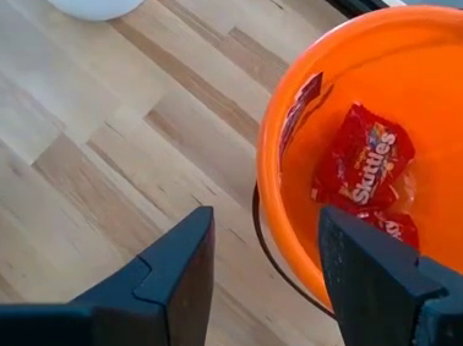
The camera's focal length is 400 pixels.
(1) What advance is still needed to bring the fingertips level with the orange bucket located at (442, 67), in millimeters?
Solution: 140 millimeters
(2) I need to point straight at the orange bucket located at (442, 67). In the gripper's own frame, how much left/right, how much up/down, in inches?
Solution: Right by 4.4 inches, then up by 0.9 inches
